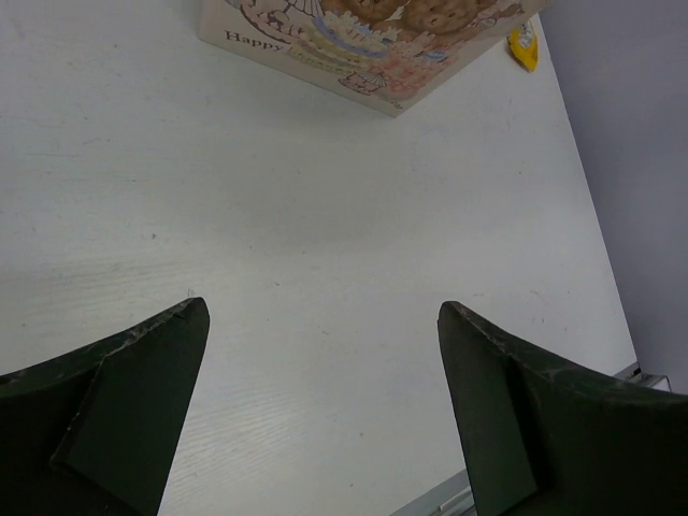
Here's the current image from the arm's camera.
Is it the surface at (390, 213) or the surface at (598, 177) that's farther from the camera?
a: the surface at (390, 213)
b: the surface at (598, 177)
Answer:
b: the surface at (598, 177)
Is it the surface at (332, 215) or the yellow pouch at (522, 45) that's farther from the camera?
a: the yellow pouch at (522, 45)
b: the surface at (332, 215)
Answer:
a: the yellow pouch at (522, 45)
Is it the surface at (23, 192) or the surface at (509, 66) that's farther from the camera?
a: the surface at (509, 66)
b: the surface at (23, 192)
Answer:
a: the surface at (509, 66)
Is it the surface at (168, 501) or the surface at (206, 141) that's farther from the camera?
a: the surface at (206, 141)
b: the surface at (168, 501)
Answer:
a: the surface at (206, 141)
So how far is the yellow pouch at (522, 45) from the surface at (390, 213)?
a: 391 mm
b: 217 mm
c: 704 mm
Answer:
a: 391 mm
How far is the surface at (168, 501) from the surface at (23, 192)?
a: 402 mm
b: 104 mm
c: 204 mm
d: 53 mm
Answer:
c: 204 mm
How long would a straight line from the surface at (206, 141) to the surface at (509, 66) be?
a: 489 mm
b: 310 mm
Answer:
a: 489 mm
